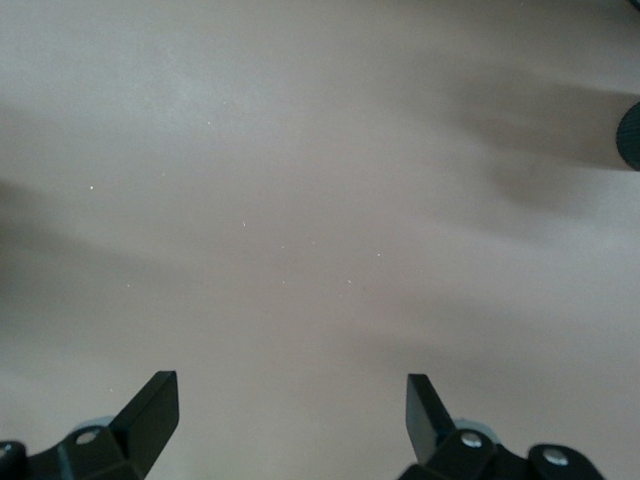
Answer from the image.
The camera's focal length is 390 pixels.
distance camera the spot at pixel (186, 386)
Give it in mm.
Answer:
It's roughly 588 mm from the lens.
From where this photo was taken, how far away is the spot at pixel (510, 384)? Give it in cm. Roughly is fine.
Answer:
56 cm.
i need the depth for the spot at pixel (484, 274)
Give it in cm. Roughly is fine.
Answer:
Around 54 cm.
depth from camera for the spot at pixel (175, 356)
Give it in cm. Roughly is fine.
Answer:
Somewhere near 58 cm.
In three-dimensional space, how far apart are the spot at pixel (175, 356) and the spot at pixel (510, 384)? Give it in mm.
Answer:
Approximately 495 mm.
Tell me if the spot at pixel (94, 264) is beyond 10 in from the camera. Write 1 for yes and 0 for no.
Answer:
1
